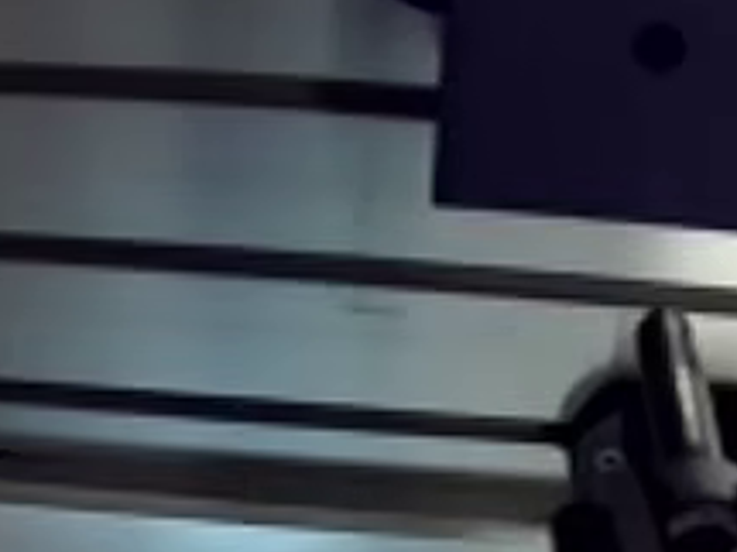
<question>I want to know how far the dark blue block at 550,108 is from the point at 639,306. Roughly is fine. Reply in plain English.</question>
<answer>As the crow flies, the dark blue block at 550,108 to the point at 639,306 is 12 cm.</answer>
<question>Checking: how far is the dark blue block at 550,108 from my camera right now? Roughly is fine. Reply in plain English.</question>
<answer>In this image, the depth of the dark blue block at 550,108 is roughly 24 cm.</answer>
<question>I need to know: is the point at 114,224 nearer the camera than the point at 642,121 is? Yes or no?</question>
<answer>No</answer>
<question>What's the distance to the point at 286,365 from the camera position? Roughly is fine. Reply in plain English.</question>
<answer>Looking through the camera, the point at 286,365 is about 36 cm away.</answer>
